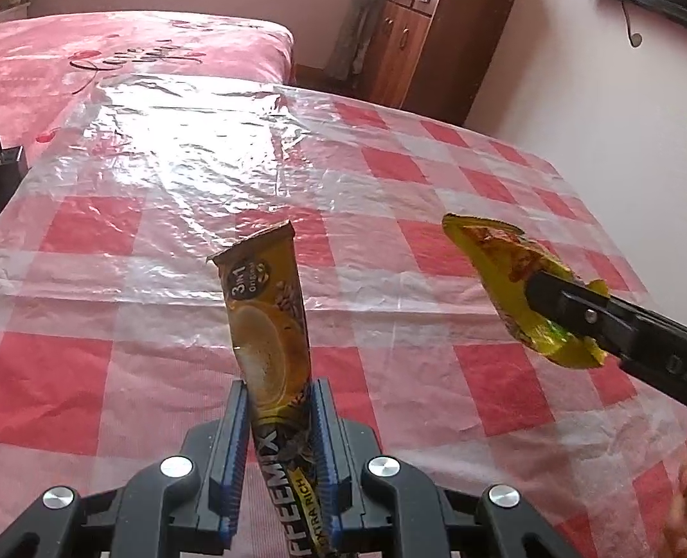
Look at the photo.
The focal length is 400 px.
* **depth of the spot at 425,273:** 24.8 centimeters
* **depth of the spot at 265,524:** 11.9 centimeters
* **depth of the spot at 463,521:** 6.8 centimeters
